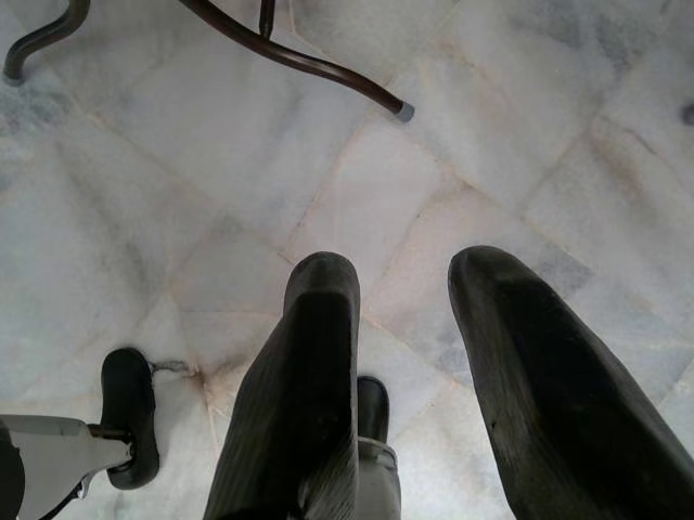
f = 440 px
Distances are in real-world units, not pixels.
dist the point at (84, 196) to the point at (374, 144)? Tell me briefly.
Straight line: 43.4 cm.

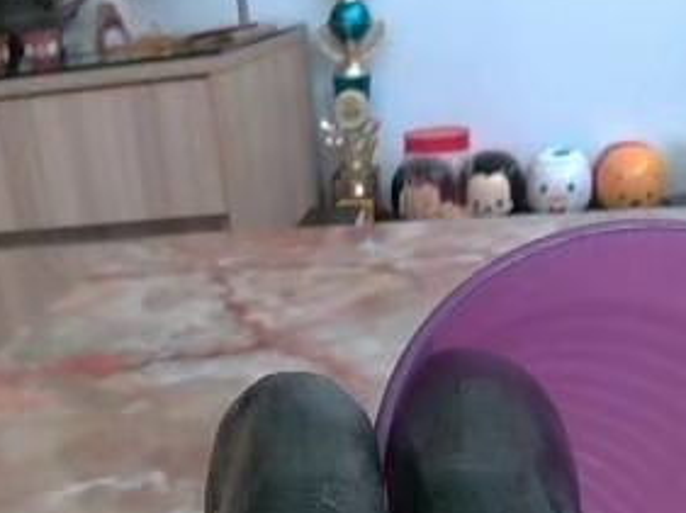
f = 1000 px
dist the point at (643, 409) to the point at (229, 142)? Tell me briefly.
Straight line: 93.1 cm.

